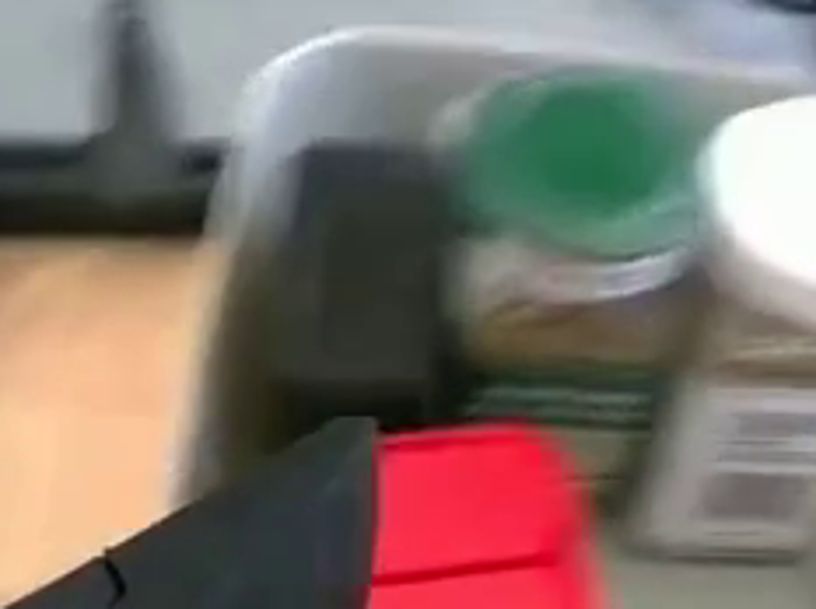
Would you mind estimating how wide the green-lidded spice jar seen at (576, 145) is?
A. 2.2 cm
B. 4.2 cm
B.
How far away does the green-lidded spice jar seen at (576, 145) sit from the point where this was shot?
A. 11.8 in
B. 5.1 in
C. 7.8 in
C.
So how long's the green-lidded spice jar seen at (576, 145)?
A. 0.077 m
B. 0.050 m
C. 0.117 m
A.
